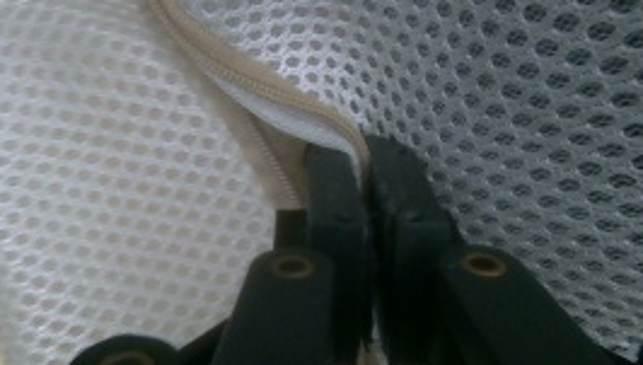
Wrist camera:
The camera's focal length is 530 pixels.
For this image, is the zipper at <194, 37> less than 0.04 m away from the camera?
No

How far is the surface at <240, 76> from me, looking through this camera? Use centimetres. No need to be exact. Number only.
9

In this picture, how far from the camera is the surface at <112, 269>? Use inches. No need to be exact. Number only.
4

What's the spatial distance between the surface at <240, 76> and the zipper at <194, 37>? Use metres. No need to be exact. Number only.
0.01

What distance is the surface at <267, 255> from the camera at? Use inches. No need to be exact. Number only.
3

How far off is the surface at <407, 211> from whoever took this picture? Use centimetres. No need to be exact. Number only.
8

